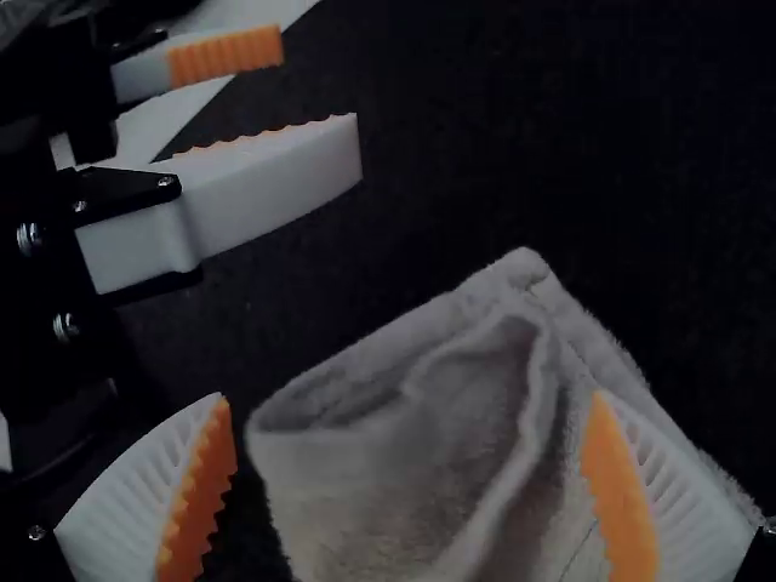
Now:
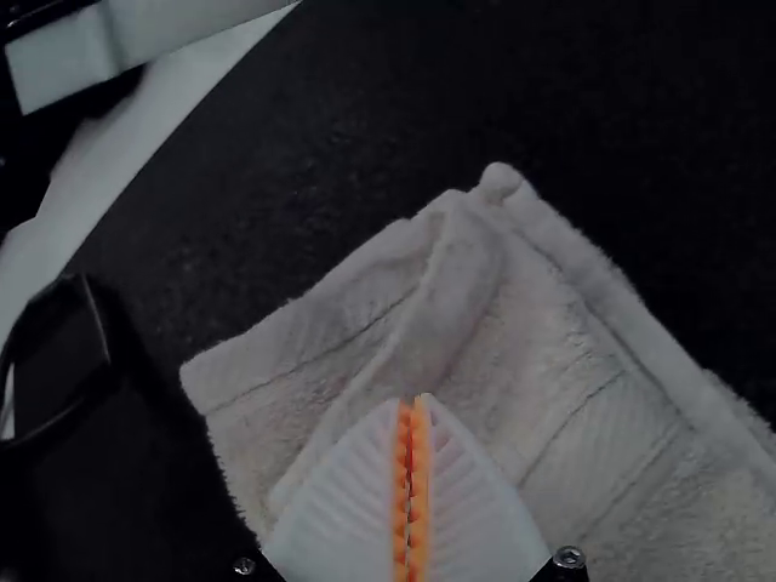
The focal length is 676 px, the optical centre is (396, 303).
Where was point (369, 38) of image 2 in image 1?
[370, 71]
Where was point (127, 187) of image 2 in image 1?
hidden
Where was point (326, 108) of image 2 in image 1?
hidden
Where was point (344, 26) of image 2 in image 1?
[343, 54]
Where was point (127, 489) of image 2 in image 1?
hidden
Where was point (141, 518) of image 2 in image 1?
hidden
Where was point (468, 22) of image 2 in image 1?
[473, 67]
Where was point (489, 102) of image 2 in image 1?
[495, 160]
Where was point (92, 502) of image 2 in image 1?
hidden
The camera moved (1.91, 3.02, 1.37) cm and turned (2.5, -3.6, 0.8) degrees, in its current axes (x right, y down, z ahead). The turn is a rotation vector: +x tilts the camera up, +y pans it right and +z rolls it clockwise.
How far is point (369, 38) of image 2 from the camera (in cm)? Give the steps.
Same point in image 1: (370, 71)
Lens distortion: too large to triangulate
Depth by eye ≈ 31.3 cm
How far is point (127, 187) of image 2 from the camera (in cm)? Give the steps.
Same point in image 1: hidden, so can't triangulate
Depth by eye ≈ 42.1 cm
